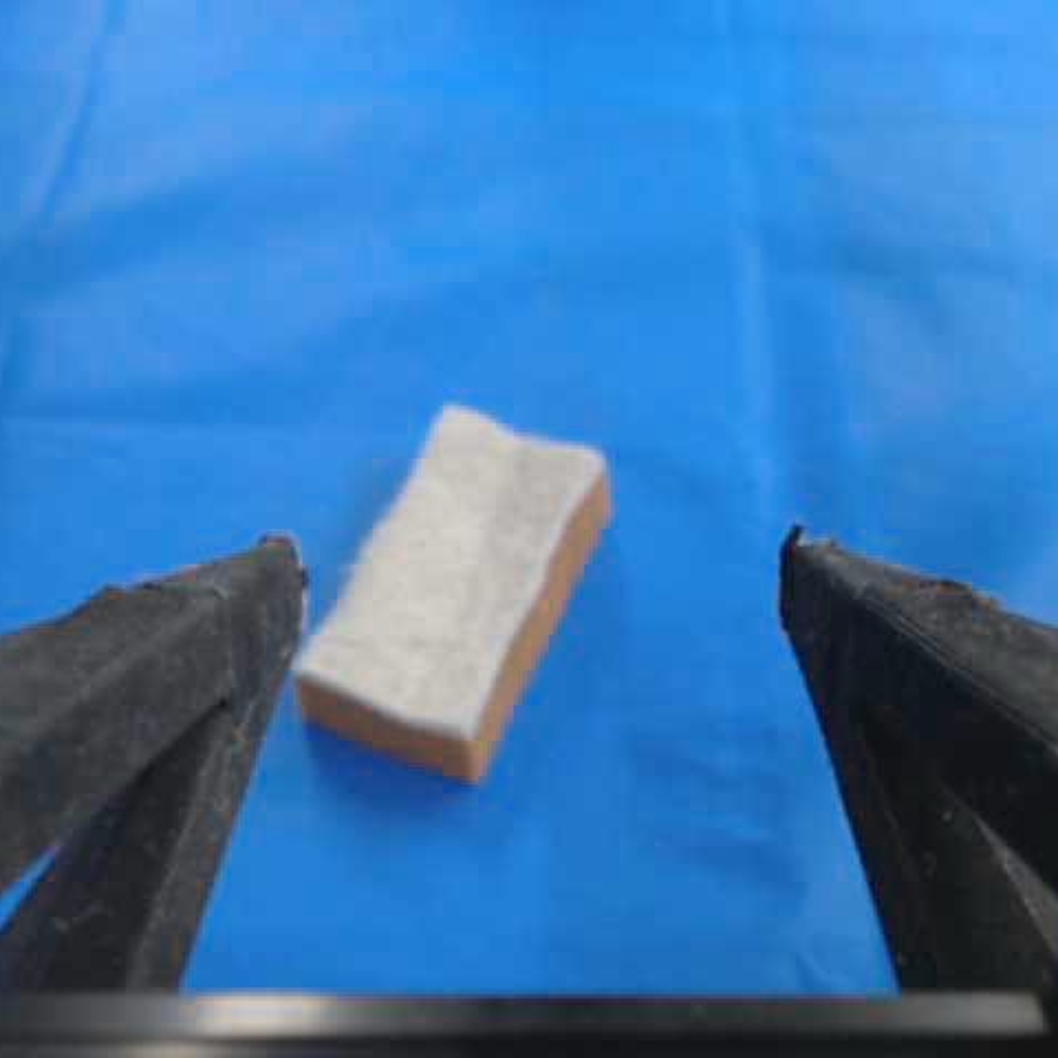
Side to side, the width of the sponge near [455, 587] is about 6 centimetres.
